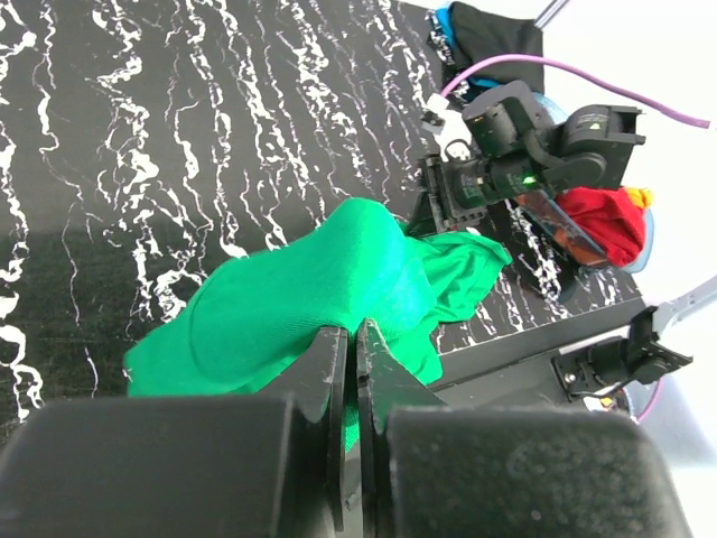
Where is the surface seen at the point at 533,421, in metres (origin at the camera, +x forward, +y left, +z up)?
(0.035, -0.014, -0.012)

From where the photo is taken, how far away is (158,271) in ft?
1.501

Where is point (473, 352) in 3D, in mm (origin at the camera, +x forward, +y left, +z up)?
(614, -159, -112)

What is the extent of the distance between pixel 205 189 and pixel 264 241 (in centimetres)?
9.3

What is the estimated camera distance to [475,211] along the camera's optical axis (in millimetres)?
565

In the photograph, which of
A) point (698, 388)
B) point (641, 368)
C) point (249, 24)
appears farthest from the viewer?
point (698, 388)

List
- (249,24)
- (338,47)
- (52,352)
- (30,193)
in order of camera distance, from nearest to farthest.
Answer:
1. (52,352)
2. (30,193)
3. (249,24)
4. (338,47)

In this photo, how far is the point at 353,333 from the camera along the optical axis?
12.8 centimetres

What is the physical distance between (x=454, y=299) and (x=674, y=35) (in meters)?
0.713

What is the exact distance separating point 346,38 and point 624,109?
1.636 ft

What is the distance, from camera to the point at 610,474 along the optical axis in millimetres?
32

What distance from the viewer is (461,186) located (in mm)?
532

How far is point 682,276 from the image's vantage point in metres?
0.859

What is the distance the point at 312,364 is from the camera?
95 mm

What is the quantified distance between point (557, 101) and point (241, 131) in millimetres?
805

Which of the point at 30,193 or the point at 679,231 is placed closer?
the point at 30,193

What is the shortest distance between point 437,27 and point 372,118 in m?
0.364

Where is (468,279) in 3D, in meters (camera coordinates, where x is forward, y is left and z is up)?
(0.634, -0.157, -0.009)

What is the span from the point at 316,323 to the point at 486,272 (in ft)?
1.865

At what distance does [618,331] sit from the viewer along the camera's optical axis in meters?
0.794

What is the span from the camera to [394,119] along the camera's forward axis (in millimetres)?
730

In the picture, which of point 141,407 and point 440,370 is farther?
point 440,370
